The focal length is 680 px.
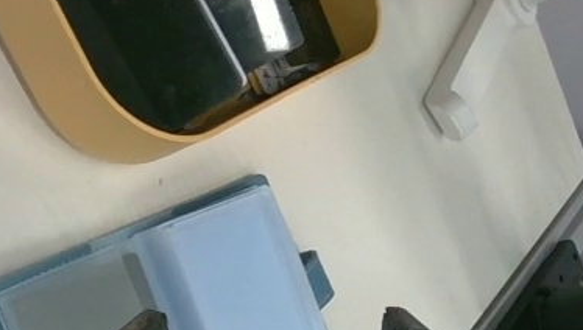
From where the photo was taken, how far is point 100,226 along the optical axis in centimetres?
25.2

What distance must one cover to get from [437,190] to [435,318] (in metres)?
0.084

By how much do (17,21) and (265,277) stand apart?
5.37 inches

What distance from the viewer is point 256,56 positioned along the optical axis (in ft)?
0.927

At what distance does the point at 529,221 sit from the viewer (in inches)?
20.72

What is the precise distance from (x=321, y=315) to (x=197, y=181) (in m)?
0.094

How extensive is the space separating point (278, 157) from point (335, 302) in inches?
3.10

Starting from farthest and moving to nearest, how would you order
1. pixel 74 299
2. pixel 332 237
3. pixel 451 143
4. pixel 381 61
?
pixel 451 143 > pixel 381 61 > pixel 332 237 > pixel 74 299

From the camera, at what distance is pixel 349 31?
1.159 feet

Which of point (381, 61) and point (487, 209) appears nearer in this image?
point (381, 61)

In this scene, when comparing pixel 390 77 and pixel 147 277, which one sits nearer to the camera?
pixel 147 277

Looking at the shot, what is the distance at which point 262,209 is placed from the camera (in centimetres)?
29.1

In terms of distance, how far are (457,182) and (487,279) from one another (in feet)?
0.226

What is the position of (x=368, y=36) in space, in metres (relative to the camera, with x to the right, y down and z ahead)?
(0.039, -0.064, 0.349)

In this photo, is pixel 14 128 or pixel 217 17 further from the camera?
pixel 217 17

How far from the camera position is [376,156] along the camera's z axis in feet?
1.301

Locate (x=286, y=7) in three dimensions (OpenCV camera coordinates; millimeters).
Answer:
(-3, -67, 299)

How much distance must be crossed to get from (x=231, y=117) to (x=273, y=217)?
0.049 m

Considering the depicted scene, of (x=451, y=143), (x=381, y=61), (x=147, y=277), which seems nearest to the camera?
(x=147, y=277)

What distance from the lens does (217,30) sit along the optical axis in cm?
27.0

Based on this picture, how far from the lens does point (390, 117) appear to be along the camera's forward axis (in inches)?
16.40

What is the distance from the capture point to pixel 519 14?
0.539 m

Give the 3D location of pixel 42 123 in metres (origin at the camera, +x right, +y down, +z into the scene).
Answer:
(-0.091, -0.015, 0.247)
